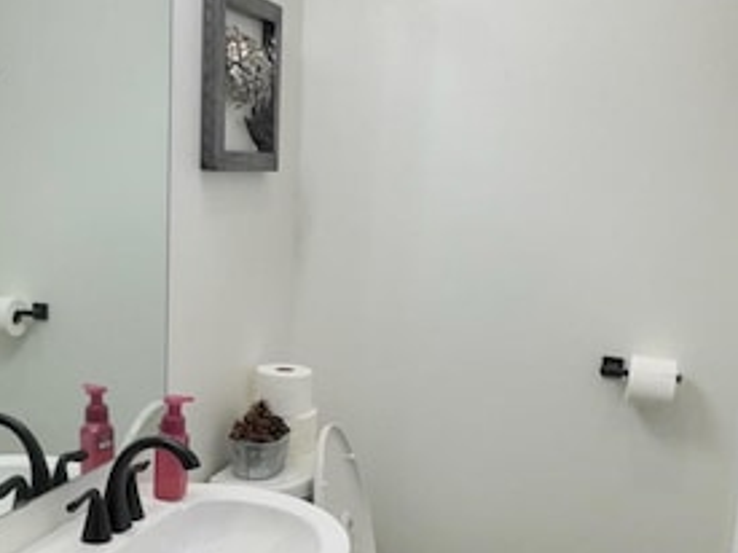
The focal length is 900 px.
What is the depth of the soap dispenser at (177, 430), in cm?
171.7
